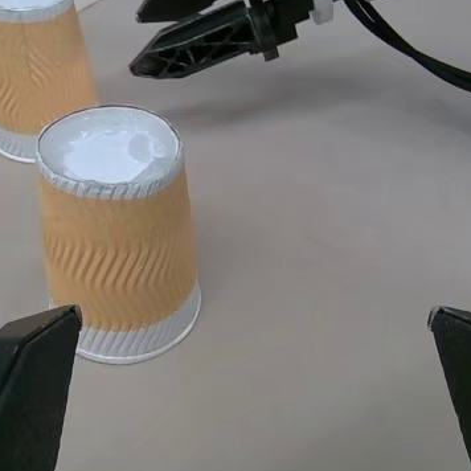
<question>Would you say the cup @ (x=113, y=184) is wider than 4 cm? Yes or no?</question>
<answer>Yes</answer>
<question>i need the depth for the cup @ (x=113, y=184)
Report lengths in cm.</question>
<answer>It's about 17.1 cm away.</answer>
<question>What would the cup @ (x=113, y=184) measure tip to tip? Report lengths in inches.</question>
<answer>4.2 in end to end.</answer>
